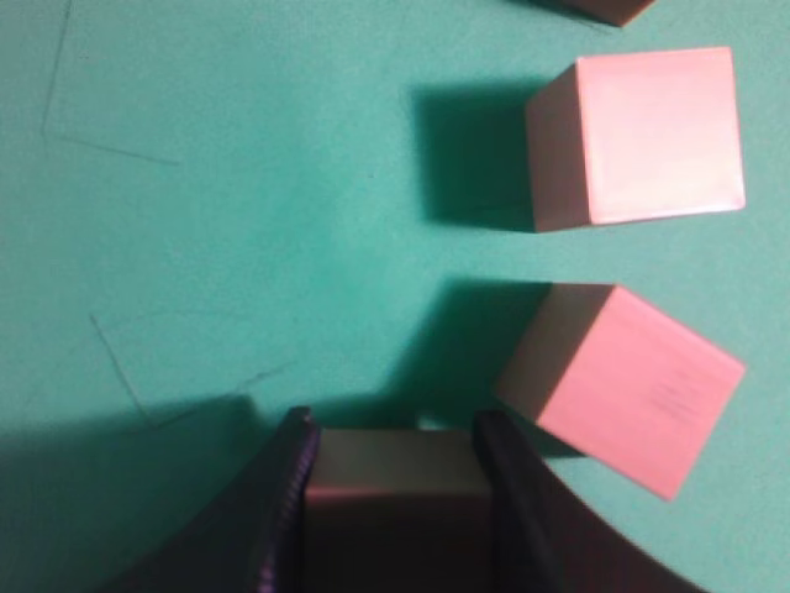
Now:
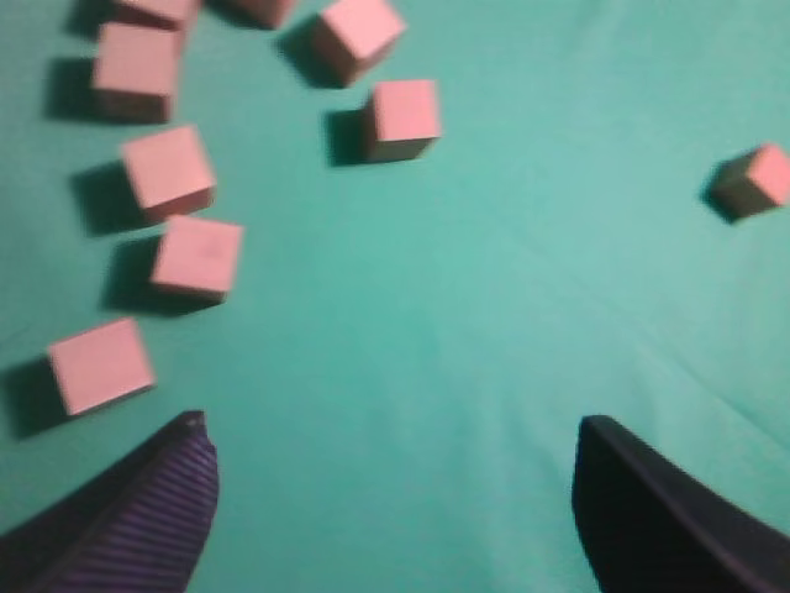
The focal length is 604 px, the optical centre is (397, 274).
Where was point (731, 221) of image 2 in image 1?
out of view
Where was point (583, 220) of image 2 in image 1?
out of view
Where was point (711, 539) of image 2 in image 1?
on the gripper
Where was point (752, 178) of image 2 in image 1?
out of view
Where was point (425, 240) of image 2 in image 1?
out of view
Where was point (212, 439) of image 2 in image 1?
on the gripper
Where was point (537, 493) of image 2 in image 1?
out of view
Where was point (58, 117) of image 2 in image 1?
out of view
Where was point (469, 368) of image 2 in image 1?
out of view
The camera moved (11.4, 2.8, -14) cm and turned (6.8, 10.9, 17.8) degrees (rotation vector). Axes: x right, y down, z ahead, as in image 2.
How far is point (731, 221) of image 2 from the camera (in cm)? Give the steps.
Match in image 1: out of view, so can't triangulate
Depth ≈ 37.8 cm
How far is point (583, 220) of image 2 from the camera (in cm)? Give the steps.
Match in image 1: out of view, so can't triangulate
Depth ≈ 35.0 cm
